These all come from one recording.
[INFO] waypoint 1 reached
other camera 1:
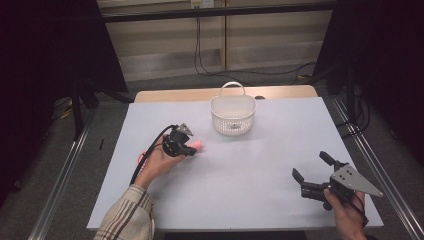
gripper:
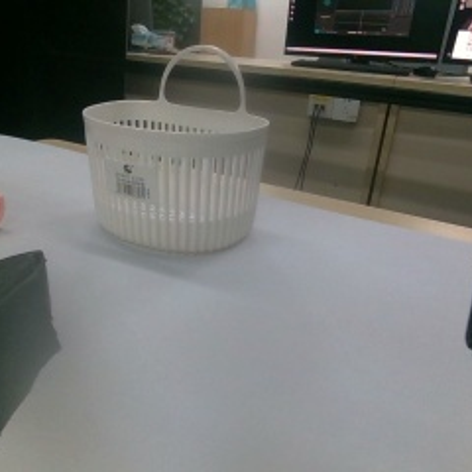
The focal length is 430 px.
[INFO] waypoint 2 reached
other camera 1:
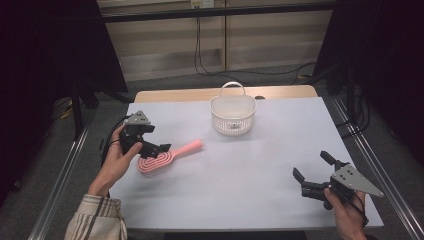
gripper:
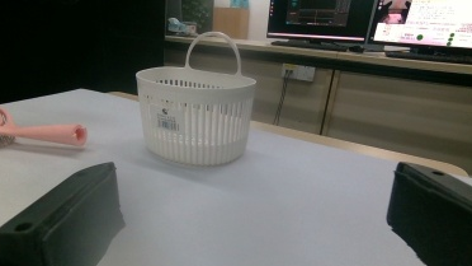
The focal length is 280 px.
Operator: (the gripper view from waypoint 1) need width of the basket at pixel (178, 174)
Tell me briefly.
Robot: It's about 147 millimetres across.
